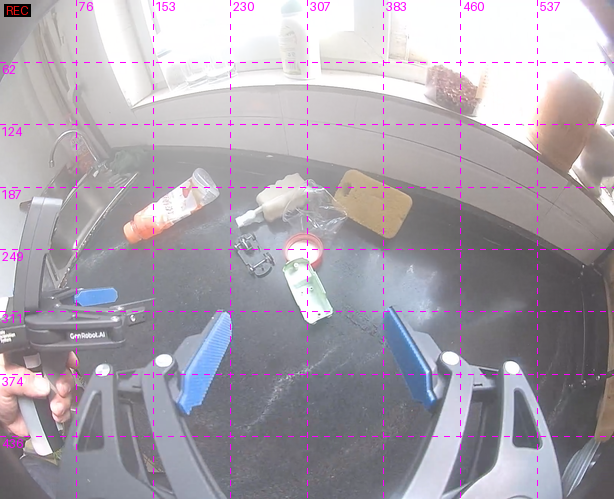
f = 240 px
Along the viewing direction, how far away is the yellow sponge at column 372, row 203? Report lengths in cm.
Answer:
Looks like 31.0cm.
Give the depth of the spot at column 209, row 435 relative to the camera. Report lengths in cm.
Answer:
Its depth is about 20.1cm.
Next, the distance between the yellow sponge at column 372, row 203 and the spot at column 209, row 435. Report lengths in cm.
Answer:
roughly 37.1cm
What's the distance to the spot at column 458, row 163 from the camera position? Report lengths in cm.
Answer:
It's roughly 25.9cm from the lens.
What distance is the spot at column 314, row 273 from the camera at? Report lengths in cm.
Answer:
28.0cm.
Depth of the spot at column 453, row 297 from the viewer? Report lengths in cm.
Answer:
It's about 27.1cm away.
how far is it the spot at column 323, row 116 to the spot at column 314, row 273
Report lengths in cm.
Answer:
About 21.9cm apart.
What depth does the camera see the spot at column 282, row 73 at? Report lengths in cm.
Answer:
30.1cm.
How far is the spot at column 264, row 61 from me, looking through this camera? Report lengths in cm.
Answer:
It's 31.5cm away.
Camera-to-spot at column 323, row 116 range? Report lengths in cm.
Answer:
Its depth is about 29.6cm.
